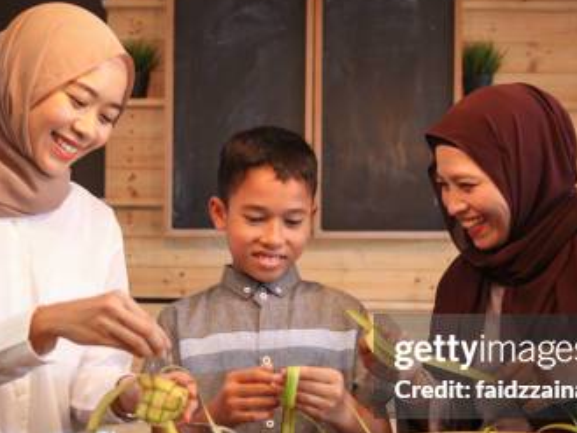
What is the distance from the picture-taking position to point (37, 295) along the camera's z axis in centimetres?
179

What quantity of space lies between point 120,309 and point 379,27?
2779 mm

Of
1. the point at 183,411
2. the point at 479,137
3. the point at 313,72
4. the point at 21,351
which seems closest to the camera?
the point at 183,411

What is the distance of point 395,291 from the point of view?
383cm

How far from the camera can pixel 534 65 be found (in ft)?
12.7

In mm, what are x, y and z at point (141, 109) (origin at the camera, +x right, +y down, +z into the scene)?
(-691, -500, 3872)

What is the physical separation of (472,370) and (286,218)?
0.59 m

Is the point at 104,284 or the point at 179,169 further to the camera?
the point at 179,169

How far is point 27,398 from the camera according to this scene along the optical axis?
1.74m

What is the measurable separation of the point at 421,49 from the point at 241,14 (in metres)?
0.83

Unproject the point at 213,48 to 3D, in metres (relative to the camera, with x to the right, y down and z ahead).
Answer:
(-0.34, -0.77, 3.78)

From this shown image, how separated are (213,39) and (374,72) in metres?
0.75

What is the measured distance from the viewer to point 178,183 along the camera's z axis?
3.76 m

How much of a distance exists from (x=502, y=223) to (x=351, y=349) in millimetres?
462

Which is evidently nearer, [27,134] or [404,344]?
[404,344]

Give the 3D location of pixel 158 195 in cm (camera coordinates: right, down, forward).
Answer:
(-61, -10, 388)

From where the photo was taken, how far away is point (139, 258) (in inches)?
153

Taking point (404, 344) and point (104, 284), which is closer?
point (404, 344)

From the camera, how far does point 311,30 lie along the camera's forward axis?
3739 mm

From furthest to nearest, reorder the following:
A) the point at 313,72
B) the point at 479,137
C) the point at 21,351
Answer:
the point at 313,72, the point at 479,137, the point at 21,351

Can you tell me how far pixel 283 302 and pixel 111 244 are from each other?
44 cm

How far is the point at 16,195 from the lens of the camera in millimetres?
1796

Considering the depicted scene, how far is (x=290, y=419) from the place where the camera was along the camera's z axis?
54.7 inches
